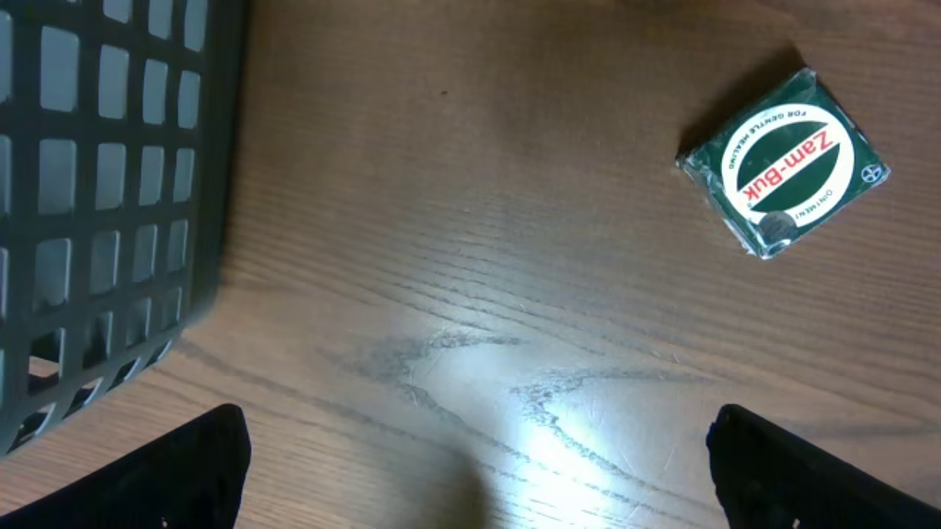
The side of the gripper that the green round-label Zam-Buk tin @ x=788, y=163 is on is the right.
In the wrist view, the vertical jog that puts the tool tip in line with the green round-label Zam-Buk tin is 0.019 m up.
For the fingertips to be even with the green round-label Zam-Buk tin, the arm must advance 0.143 m.
